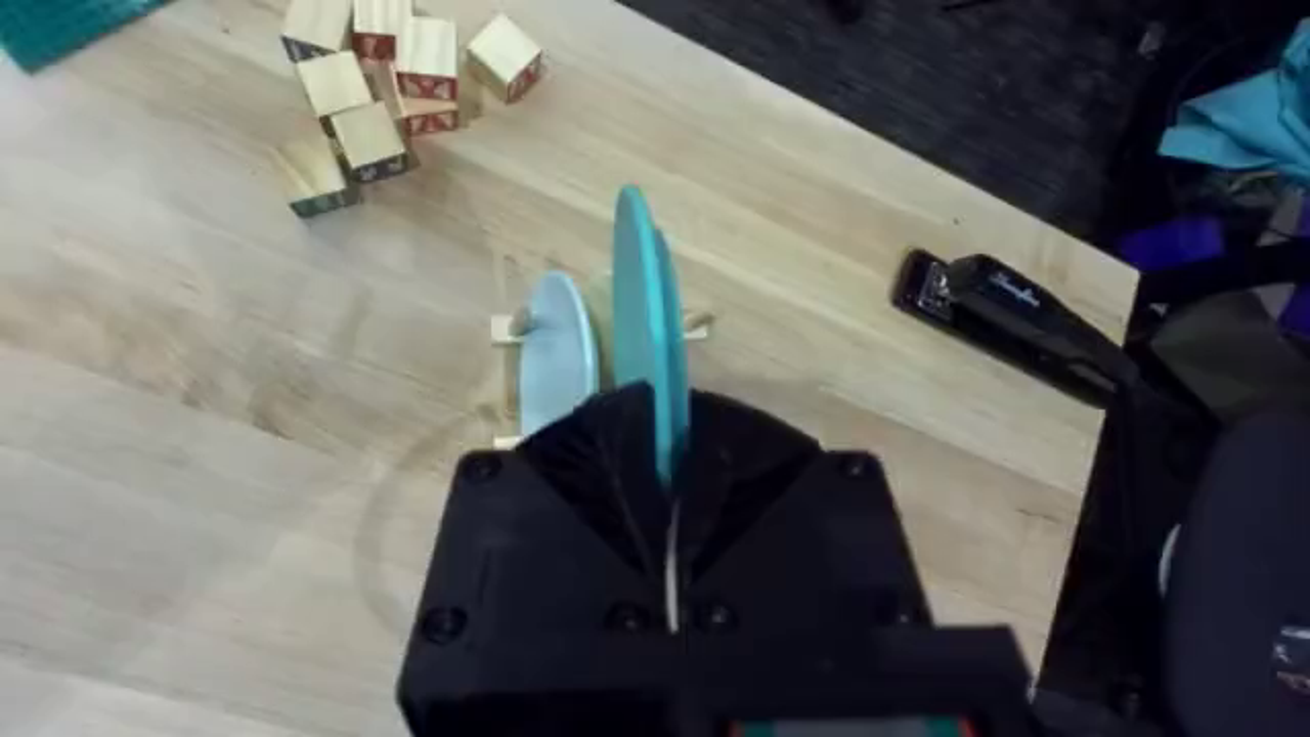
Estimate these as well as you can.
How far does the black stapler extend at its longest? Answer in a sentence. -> The span of the black stapler along its longest direction is 0.183 meters.
